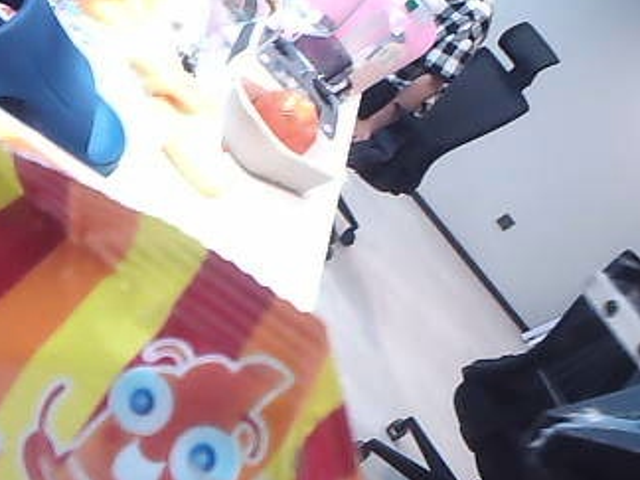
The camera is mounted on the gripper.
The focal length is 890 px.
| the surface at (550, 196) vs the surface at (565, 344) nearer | the surface at (565, 344) |
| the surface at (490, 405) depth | 252 centimetres |
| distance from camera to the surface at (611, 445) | 20 centimetres |
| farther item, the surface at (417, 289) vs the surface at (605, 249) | the surface at (605, 249) |
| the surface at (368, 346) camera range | 328 centimetres |
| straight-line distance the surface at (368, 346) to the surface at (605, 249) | 251 centimetres |
